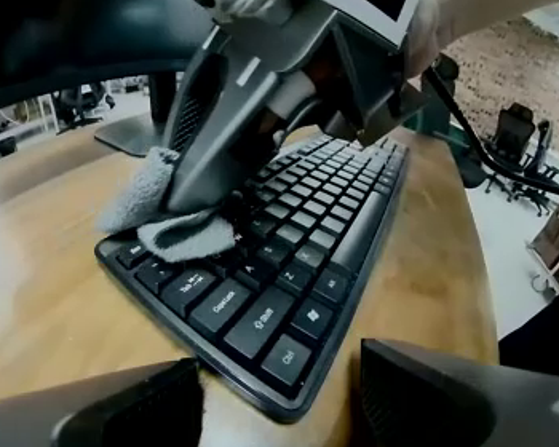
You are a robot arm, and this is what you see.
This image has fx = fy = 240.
Find the distance between the cloth at (162, 222) and the camera.
Answer: Somewhere near 13.4 cm.
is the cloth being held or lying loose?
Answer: held in a gripper
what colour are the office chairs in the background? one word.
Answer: black
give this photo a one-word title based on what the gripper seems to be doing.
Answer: wiping
